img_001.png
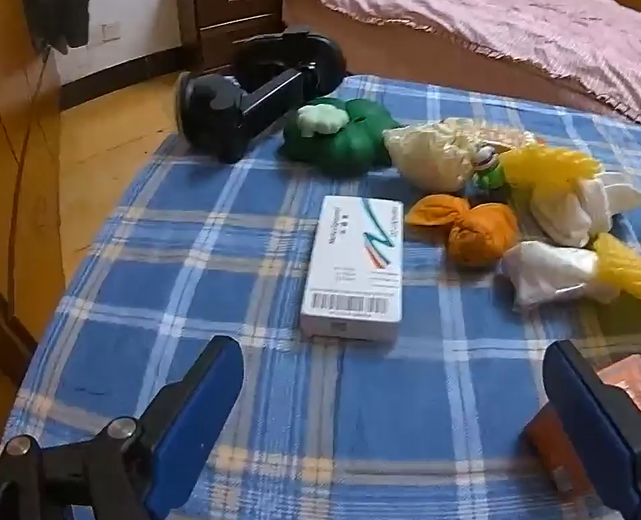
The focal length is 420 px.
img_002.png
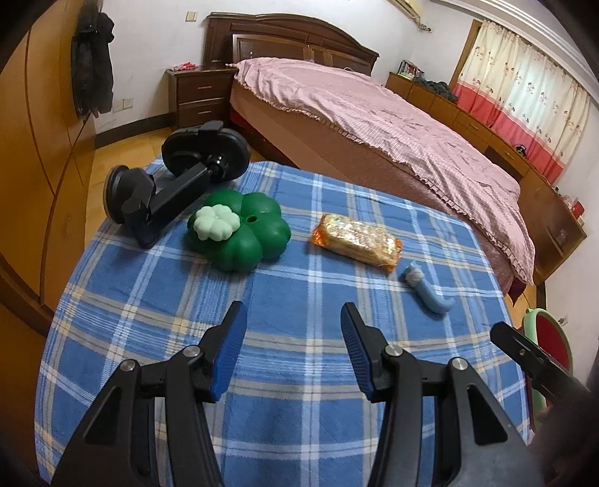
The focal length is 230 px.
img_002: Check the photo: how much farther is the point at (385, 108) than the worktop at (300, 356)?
The point at (385, 108) is farther by 108.5 cm.
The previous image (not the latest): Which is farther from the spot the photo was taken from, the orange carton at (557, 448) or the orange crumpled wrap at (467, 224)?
The orange crumpled wrap, I'd say.
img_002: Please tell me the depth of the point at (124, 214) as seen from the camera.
That's 14.6 cm.
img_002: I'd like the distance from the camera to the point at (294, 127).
I'd estimate 102.3 cm.
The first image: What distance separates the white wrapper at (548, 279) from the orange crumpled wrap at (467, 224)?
Somewhere around 5.8 cm.
